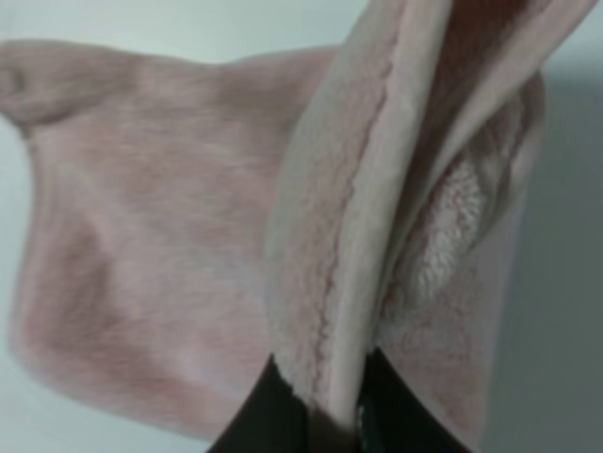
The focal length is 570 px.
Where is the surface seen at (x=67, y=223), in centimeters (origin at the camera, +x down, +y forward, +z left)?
(-0.2, 25.2, 10.3)

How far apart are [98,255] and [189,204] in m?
0.049

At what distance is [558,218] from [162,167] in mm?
166

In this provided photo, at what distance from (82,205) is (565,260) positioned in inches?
8.10

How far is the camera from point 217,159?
0.775ft

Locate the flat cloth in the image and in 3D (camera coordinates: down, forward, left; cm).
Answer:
[142,237], at (0.4, 24.5, 6.8)

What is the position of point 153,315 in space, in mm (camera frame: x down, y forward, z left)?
(37, 247, 64)

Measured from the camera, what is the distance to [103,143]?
0.246 m

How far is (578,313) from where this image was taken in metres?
0.240

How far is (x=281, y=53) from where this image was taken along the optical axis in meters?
0.245

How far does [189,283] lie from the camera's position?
0.798 ft

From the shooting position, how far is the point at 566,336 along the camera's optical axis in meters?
0.241

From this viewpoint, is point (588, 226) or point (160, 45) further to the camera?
point (160, 45)

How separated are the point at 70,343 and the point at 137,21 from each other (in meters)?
0.147

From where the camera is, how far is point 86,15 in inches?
10.65

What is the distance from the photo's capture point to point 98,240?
0.251 m

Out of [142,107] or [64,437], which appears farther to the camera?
[64,437]

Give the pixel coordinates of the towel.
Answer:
(354, 217)
